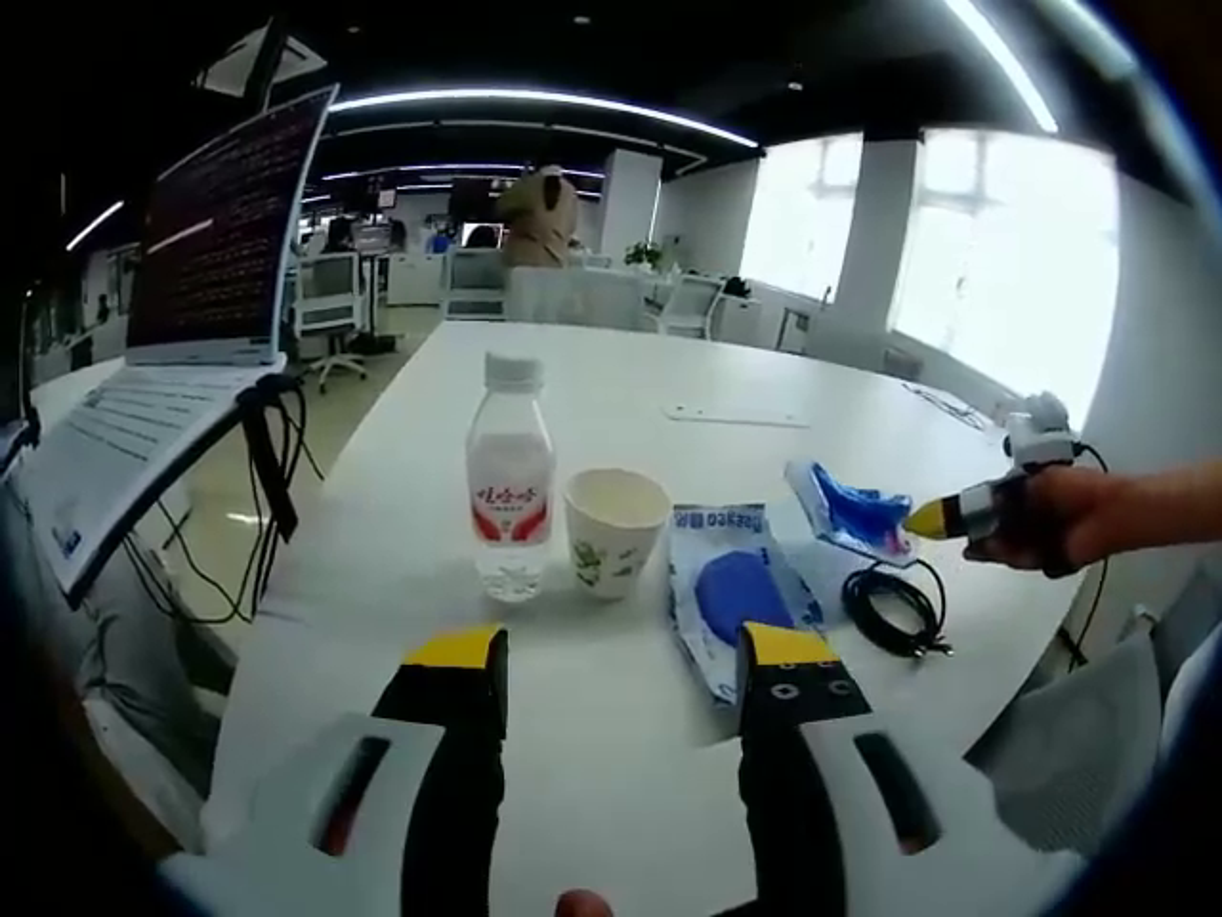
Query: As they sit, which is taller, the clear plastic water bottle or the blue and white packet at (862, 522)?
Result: clear plastic water bottle
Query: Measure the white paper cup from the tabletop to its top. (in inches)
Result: 3.2
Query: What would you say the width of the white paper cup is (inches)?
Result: 2.4
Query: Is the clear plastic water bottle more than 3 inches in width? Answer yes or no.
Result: no
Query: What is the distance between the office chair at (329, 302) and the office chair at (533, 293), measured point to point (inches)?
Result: 79.8
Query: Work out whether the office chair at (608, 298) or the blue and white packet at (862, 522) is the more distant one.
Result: office chair
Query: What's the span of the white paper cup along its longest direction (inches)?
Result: 3.5
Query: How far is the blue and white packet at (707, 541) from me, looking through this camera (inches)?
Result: 13.9
